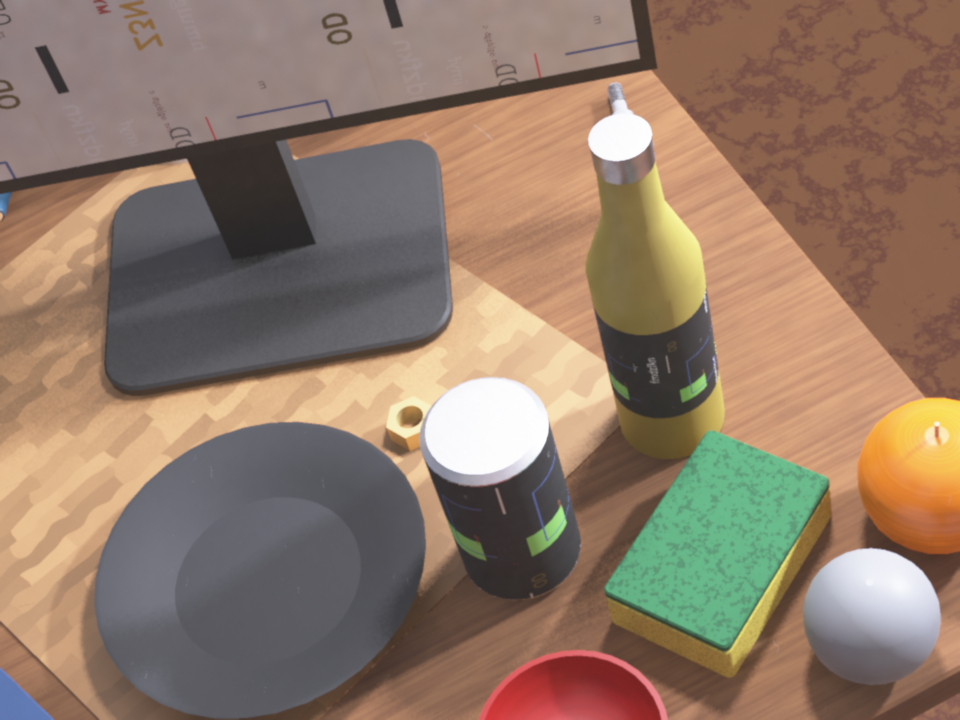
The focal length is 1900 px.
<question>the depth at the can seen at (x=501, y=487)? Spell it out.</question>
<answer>Ninety-four centimetres.</answer>
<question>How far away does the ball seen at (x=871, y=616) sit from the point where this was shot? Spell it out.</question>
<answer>Ninety-one centimetres.</answer>
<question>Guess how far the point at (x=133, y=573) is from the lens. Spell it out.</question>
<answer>One hundred seven centimetres.</answer>
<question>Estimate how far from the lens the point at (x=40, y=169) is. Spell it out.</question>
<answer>One hundred twelve centimetres.</answer>
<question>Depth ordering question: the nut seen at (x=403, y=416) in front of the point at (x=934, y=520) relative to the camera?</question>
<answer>No.</answer>
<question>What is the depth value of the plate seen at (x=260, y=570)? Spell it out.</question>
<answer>One hundred seven centimetres.</answer>
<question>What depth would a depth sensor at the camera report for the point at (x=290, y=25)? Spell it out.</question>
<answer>One hundred four centimetres.</answer>
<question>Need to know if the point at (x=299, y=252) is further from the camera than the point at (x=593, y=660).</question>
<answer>Yes.</answer>
